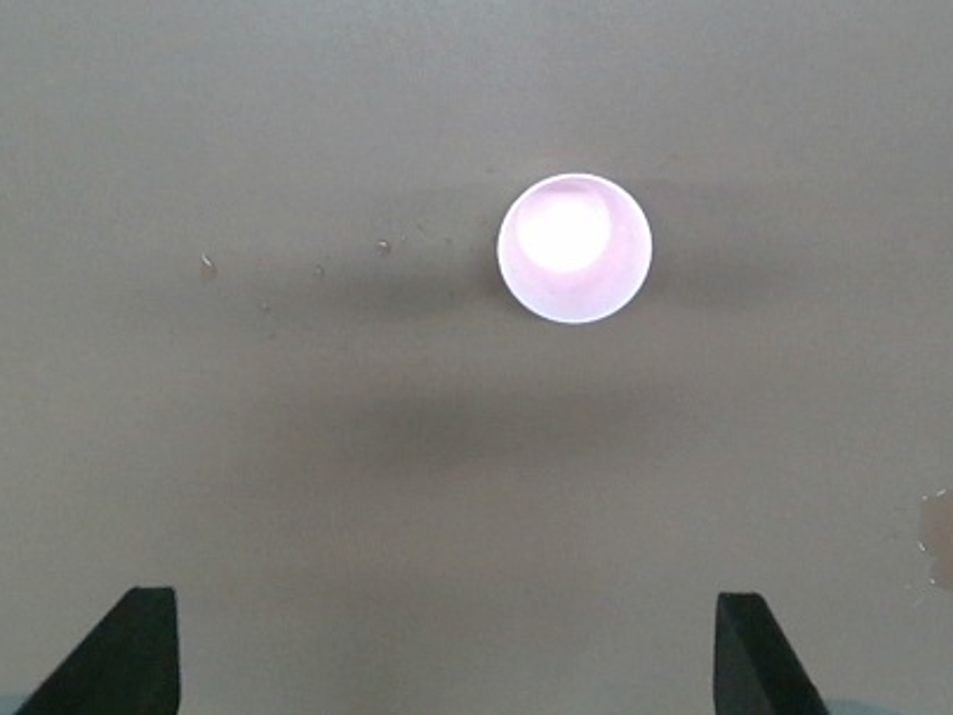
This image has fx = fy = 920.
How far should the jaws open to grab the pink cup seen at [577, 250] (millimeters)? -> Around 86mm.
Could you estimate how far the pink cup seen at [577, 250] is from the camera (millimeters)? -> Around 521mm.
